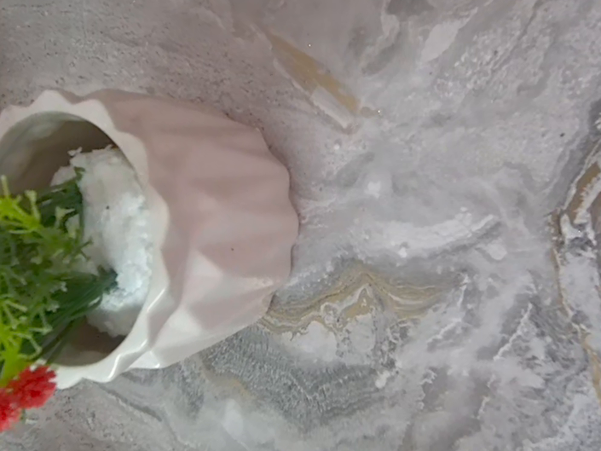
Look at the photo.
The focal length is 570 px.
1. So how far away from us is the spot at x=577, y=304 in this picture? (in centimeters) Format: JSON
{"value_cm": 19.1}
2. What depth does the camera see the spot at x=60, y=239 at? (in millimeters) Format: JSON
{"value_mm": 147}
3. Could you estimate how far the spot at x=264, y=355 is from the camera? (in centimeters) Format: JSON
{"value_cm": 24.3}
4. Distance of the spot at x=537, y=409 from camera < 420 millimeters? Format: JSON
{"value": true}
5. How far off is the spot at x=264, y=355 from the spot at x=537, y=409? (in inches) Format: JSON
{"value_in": 4.3}
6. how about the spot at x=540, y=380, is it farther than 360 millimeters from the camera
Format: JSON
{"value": false}
